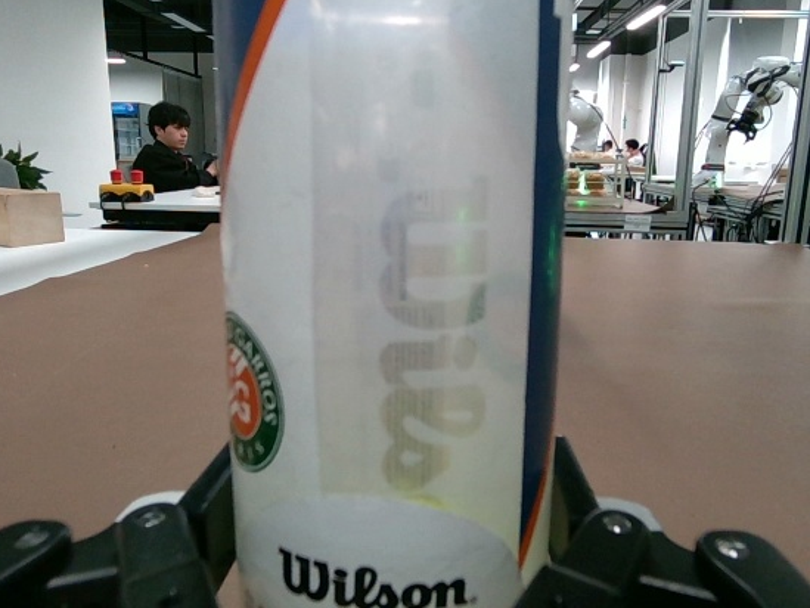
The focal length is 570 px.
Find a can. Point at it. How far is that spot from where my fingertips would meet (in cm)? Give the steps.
Where the fingertips would meet: at (401, 476), depth ≈ 16.4 cm
Can: at (391, 36), depth ≈ 8.9 cm
Forward = object depth − fingertip depth = 8.9 − 16.4 = -7.5 cm
Right of the fingertips ≈ 0.3 cm
Down from the fingertips ≈ -9.7 cm
Straight-line distance = √(forward² + right² + down²) = √((-7.5)² + 0.3² + (-9.7)²) = 12.3 cm
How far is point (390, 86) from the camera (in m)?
0.091
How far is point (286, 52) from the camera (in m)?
0.091
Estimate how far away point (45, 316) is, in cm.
56.2
